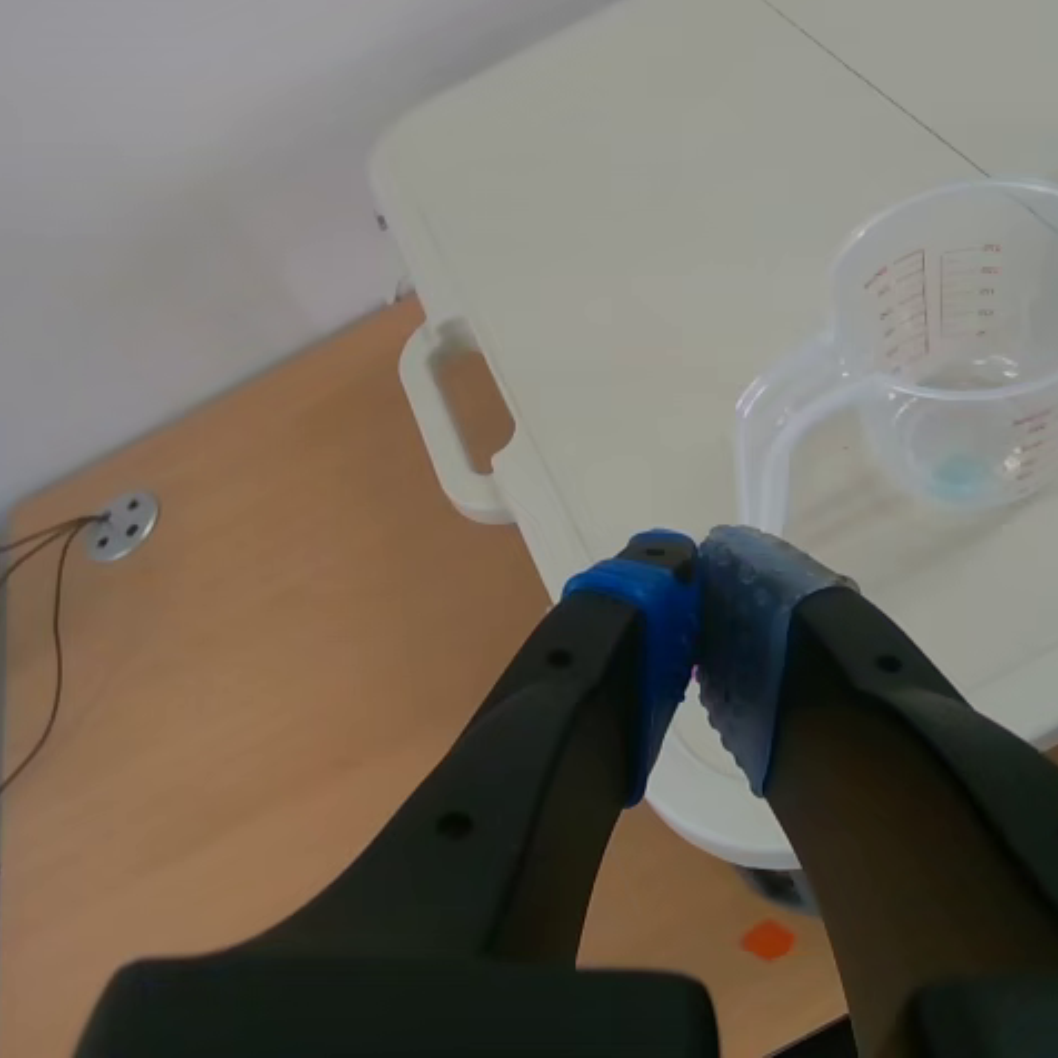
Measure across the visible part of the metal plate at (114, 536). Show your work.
Real size ≈ 7.4 cm
Opposite edges: (90, 557), (151, 496)
Apparent size = √((151 - 90)² + (557 - 496)²) = 86 px
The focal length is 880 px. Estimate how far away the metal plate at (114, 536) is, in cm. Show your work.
Depth = focal length · real size / apparent size = 880 · 7.4 / 86 = 75.7 cm
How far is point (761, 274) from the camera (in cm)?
42.3
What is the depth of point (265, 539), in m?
0.72
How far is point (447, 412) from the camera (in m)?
0.44
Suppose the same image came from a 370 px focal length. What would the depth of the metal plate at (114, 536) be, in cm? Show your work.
Depth = focal length · real size / apparent size = 370 · 7.4 / 86 = 31.8 cm
